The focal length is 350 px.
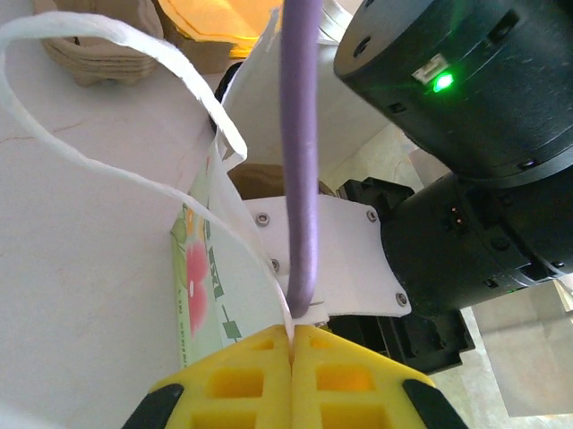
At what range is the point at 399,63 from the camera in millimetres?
81

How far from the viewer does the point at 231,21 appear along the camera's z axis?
0.420m

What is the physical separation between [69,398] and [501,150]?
1.047ft

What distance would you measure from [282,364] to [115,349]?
0.889 ft

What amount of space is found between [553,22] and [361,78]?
1.63 inches

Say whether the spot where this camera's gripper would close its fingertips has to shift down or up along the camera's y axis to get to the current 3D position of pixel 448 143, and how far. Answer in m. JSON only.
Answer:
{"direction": "up", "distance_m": 0.055}

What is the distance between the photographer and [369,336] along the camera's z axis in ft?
0.524

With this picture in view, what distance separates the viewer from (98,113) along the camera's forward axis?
361 millimetres

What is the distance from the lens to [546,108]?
8.5cm

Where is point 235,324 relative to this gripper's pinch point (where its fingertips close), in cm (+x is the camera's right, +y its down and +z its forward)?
(-2.1, 0.6, 3.7)

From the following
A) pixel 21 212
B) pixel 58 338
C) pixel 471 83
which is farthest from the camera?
pixel 21 212

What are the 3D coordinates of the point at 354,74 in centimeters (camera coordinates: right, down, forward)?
(1.7, -3.6, 9.1)

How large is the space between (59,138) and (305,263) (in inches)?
13.55

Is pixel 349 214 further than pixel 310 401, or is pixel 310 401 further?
pixel 349 214

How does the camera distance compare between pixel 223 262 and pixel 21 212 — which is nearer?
pixel 223 262

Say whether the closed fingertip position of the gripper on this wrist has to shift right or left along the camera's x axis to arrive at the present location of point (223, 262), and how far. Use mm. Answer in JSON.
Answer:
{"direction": "left", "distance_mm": 27}

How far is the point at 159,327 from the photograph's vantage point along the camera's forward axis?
0.309 meters

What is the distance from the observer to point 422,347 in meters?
0.155

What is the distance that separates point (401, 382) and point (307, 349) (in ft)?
0.070

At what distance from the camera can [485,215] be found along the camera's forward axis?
0.431 feet

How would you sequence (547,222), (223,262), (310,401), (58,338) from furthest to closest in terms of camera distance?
(58,338) → (223,262) → (547,222) → (310,401)

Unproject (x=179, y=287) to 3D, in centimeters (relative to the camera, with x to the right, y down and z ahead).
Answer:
(-9.8, 6.7, 32.2)

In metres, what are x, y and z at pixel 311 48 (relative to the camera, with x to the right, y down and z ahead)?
(0.004, -0.029, 0.062)

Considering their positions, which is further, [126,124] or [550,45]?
[126,124]

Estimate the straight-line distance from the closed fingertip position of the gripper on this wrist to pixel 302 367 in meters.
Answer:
0.025

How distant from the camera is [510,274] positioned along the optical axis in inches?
5.13

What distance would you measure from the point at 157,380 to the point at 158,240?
0.123m
